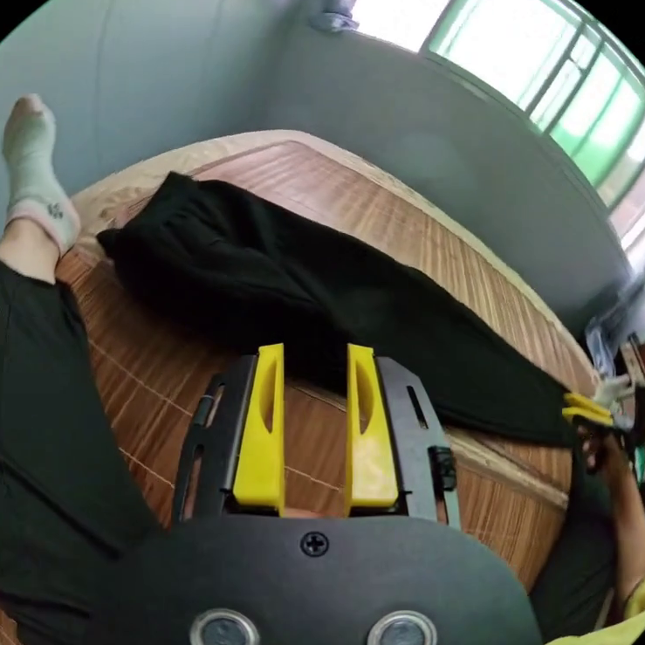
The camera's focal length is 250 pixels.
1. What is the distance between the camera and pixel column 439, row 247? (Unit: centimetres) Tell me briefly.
Looking through the camera, pixel column 439, row 247 is about 69.5 cm away.
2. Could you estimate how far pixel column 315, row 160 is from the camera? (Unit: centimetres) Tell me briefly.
Looking through the camera, pixel column 315, row 160 is about 74.2 cm away.
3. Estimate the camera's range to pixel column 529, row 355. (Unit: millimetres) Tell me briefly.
Pixel column 529, row 355 is at a depth of 595 mm.
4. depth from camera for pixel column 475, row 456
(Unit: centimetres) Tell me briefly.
Pixel column 475, row 456 sits 30.9 cm from the camera.
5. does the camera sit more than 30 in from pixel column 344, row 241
no
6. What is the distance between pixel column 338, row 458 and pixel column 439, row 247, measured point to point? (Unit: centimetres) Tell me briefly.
distance from pixel column 338, row 458 to pixel column 439, row 247 is roughly 68.3 cm
